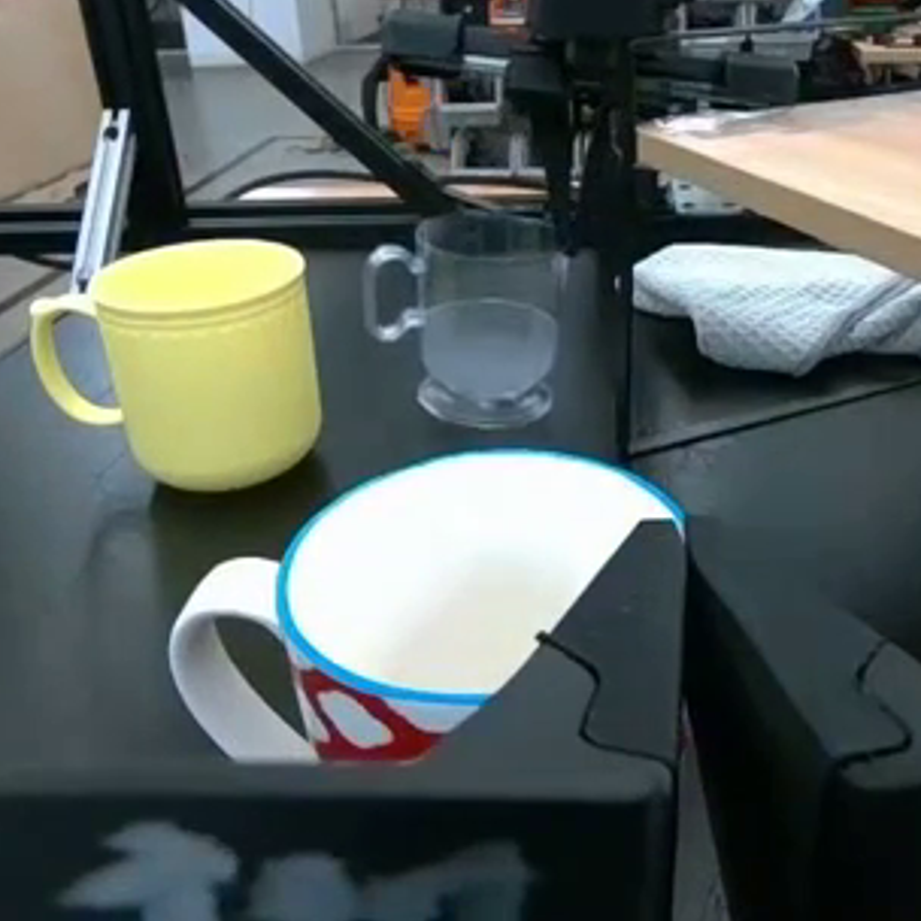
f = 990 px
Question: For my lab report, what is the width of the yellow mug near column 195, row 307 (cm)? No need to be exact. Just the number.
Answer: 12

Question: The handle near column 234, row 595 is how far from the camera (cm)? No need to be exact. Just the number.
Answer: 21

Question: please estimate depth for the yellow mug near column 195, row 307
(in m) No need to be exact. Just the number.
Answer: 0.38

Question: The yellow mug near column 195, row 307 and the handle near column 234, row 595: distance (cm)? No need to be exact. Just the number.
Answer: 20

